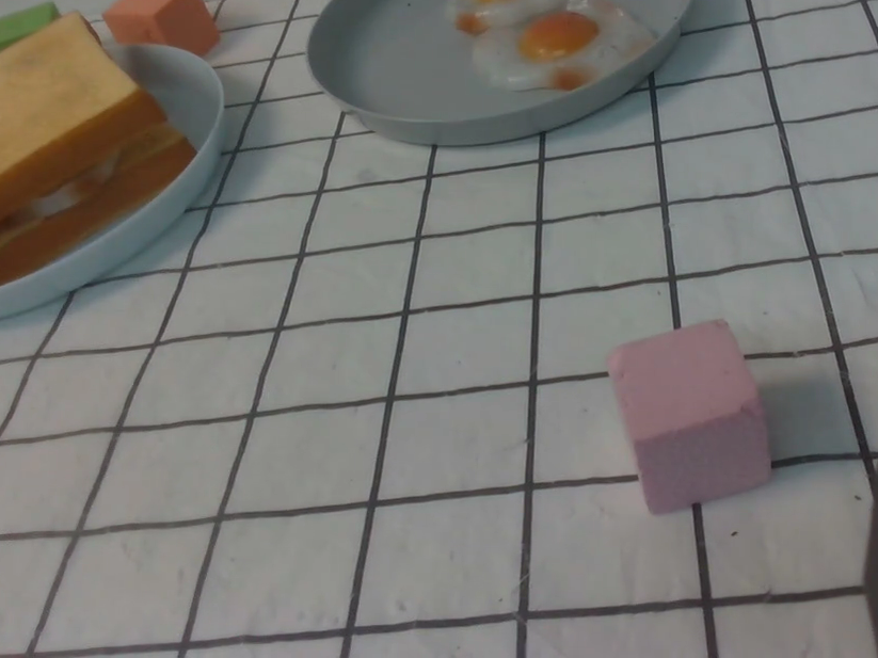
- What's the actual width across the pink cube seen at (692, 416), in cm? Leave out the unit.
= 3.4
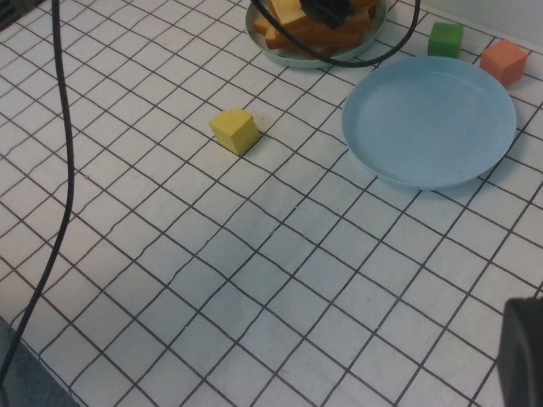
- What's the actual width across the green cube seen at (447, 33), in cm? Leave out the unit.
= 3.7
